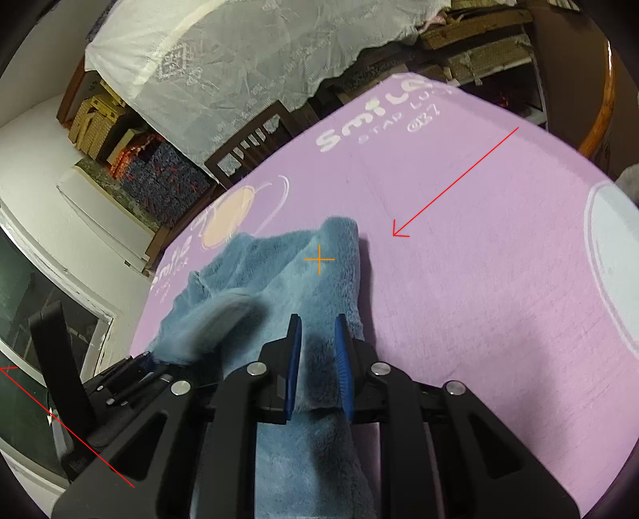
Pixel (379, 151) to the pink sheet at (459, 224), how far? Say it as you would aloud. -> Seven inches
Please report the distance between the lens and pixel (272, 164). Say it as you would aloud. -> Nineteen inches
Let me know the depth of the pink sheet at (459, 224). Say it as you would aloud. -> Six inches
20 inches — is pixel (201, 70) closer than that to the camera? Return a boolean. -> False
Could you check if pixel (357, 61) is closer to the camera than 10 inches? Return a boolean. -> False
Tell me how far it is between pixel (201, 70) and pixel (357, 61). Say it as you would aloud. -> Twenty-four inches
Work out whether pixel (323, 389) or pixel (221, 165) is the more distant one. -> Pixel (221, 165)
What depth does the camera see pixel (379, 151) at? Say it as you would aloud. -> Eleven inches
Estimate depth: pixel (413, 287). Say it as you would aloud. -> Six inches
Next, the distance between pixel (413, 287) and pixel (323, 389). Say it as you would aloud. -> Four inches
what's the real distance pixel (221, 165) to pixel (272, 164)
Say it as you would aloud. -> Twenty-six inches
